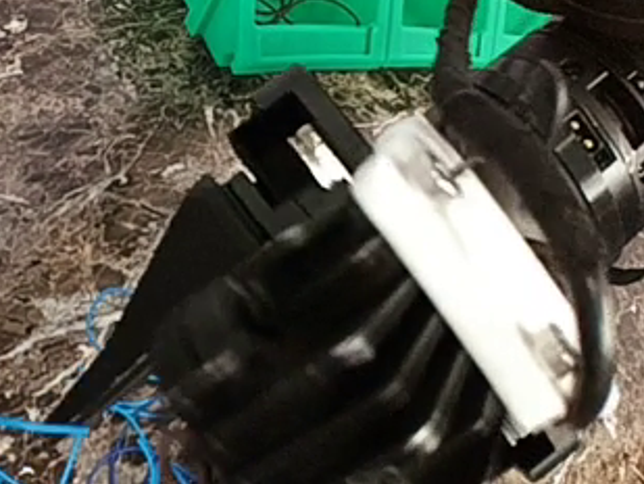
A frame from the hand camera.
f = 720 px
Operator: Is it the spot at pixel (42, 49) or the spot at pixel (324, 420) that's farther from the camera?
1. the spot at pixel (42, 49)
2. the spot at pixel (324, 420)
Robot: 1. the spot at pixel (42, 49)
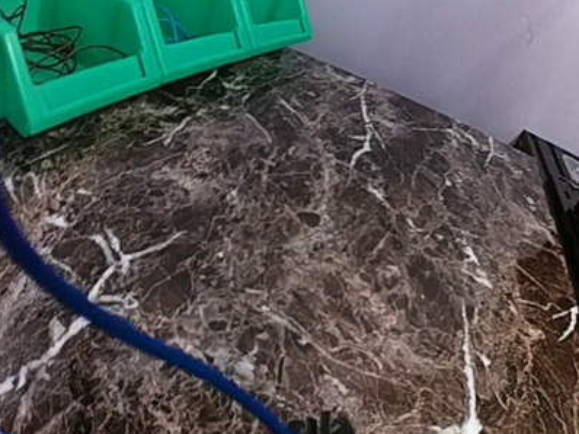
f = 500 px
Operator: Is it the spot at pixel (310, 181) or the spot at pixel (442, 405) that's farther from the camera?
1. the spot at pixel (442, 405)
2. the spot at pixel (310, 181)
Robot: 2. the spot at pixel (310, 181)
